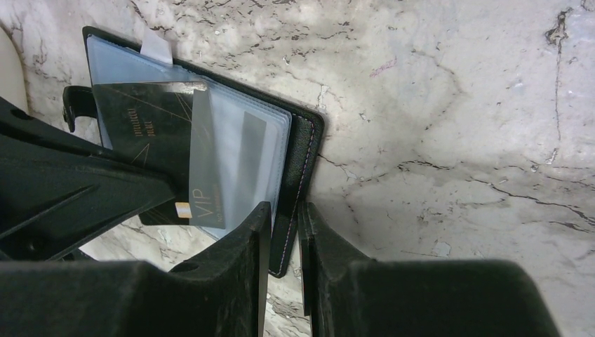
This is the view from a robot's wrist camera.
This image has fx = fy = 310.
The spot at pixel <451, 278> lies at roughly 3.3cm from the camera.
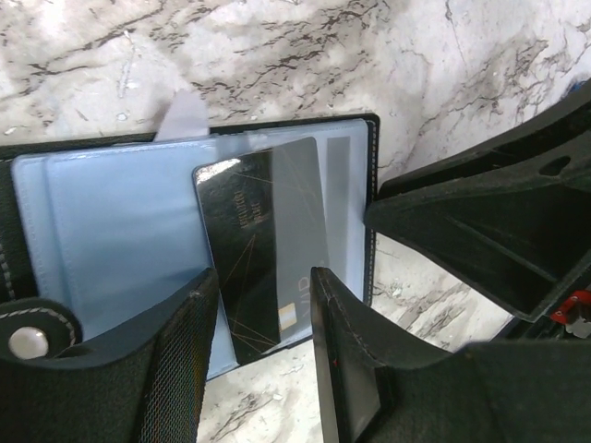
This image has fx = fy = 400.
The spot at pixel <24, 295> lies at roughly 11.9cm from the camera.
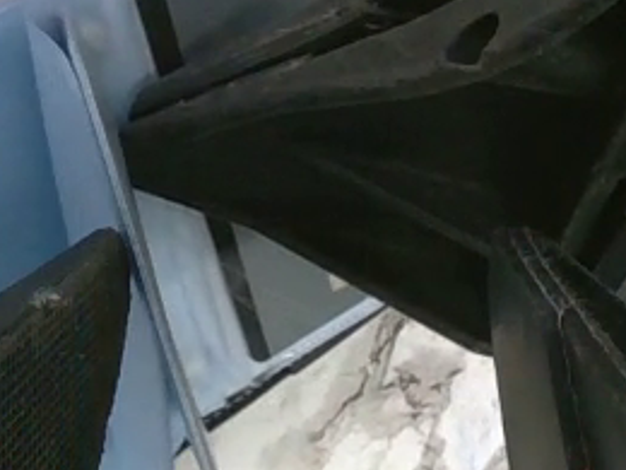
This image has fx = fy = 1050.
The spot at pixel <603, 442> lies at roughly 8.8cm from the camera.
